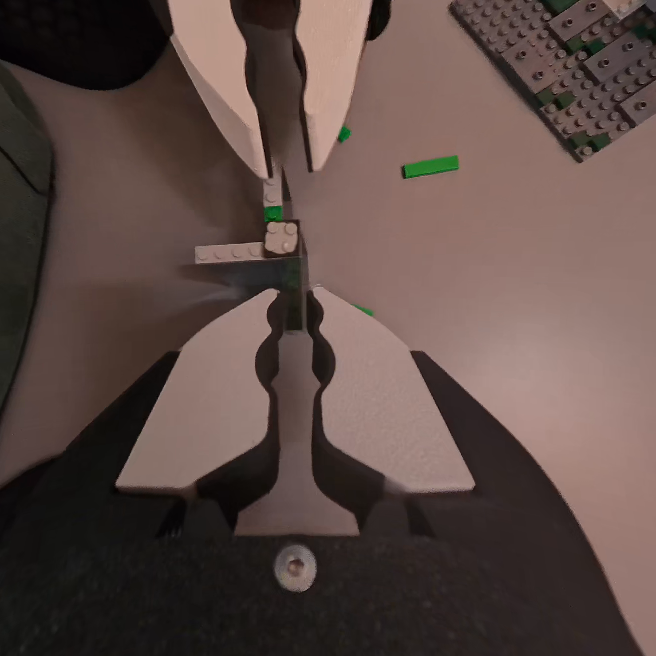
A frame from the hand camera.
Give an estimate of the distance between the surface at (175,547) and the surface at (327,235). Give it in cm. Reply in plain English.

Roughly 19.4 cm in a straight line.

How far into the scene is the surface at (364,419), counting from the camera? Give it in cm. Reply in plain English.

Close to 7.8 cm.

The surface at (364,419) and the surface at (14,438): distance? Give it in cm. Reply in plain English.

I'd say 25.7 cm.

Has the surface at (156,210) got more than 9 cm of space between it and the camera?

yes

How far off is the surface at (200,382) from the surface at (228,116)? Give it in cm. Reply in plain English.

Roughly 10.1 cm in a straight line.

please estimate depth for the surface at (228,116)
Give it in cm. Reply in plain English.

Approximately 12.6 cm.

